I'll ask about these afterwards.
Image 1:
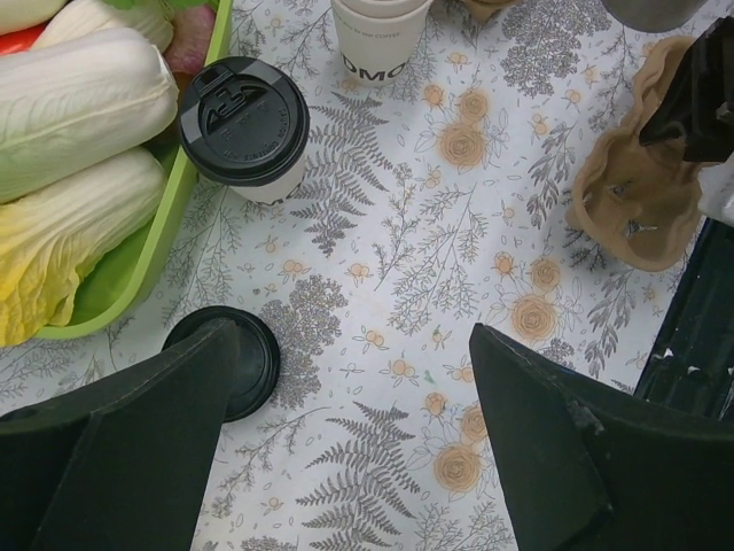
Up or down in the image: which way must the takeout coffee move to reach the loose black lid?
down
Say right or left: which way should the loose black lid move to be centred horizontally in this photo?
right
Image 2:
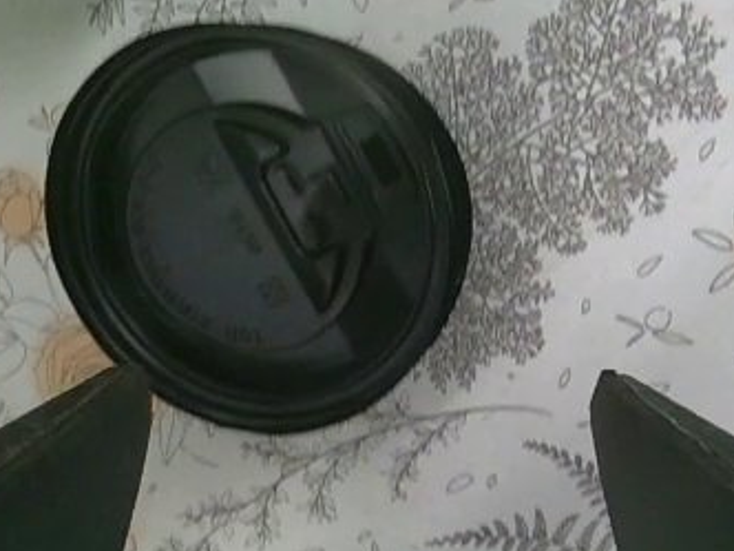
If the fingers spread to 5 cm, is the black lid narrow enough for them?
No
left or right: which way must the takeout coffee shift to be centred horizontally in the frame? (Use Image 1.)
right
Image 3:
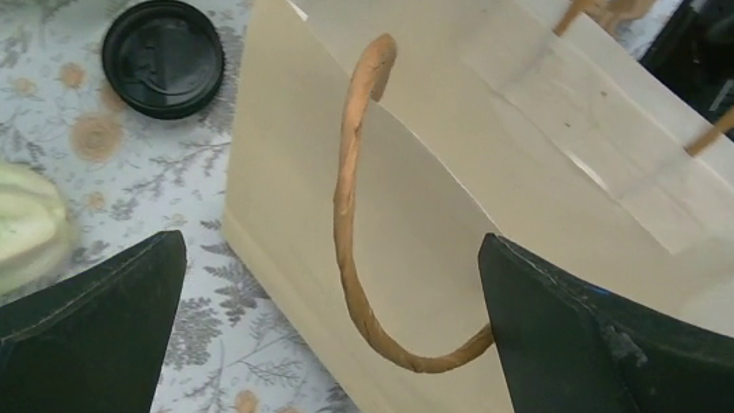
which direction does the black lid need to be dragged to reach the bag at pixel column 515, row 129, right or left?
right
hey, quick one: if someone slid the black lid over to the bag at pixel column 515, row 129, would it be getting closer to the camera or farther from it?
closer
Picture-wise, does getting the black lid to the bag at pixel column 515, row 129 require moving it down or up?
down
